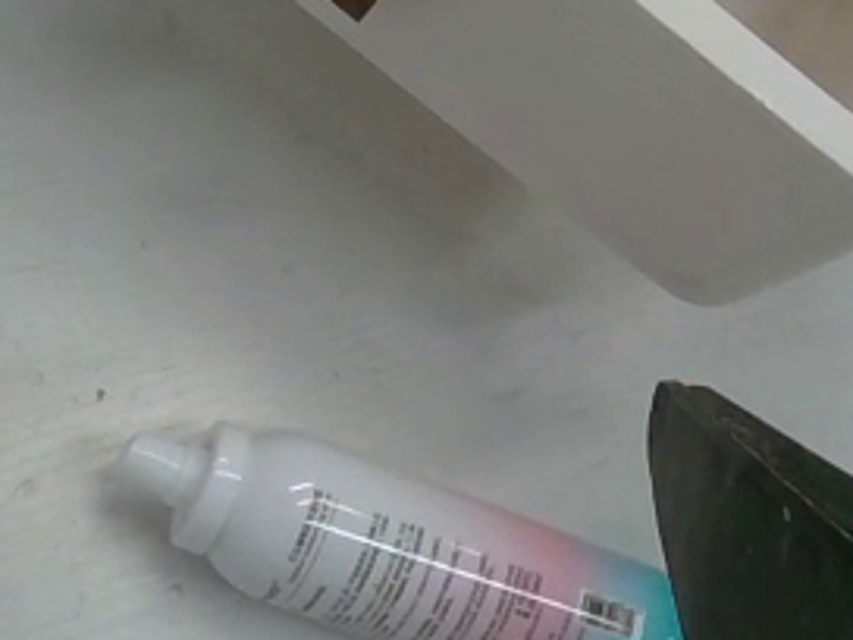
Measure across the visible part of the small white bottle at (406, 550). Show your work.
Actual size ≈ 4.0 cm
Edge pixels: (374, 638), (429, 488)
Size in pixels = √((429 − 374)² + (638 − 488)²) = 160 px
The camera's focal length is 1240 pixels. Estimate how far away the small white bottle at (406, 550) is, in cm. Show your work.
Depth = focal length × actual size / size in pixels = 1240 × 4.0 / 160 = 31.0 cm
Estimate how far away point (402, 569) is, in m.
0.306
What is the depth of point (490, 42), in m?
0.278
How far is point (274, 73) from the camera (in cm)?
38.6
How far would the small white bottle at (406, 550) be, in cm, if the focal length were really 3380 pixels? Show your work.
Depth = focal length × actual size / size in pixels = 3380 × 4.0 / 160 = 84.5 cm
